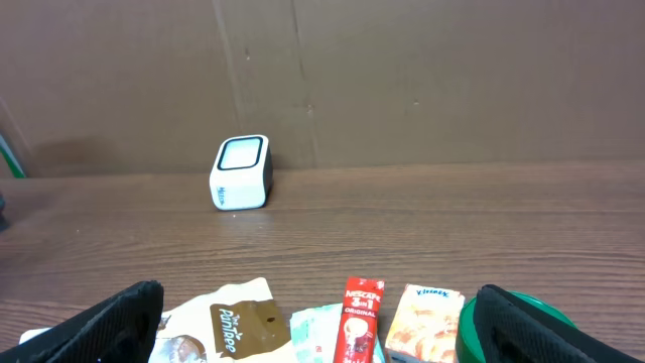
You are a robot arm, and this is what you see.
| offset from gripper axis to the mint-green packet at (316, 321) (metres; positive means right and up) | [-0.003, -0.158] |
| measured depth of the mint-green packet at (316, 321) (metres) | 0.284 |
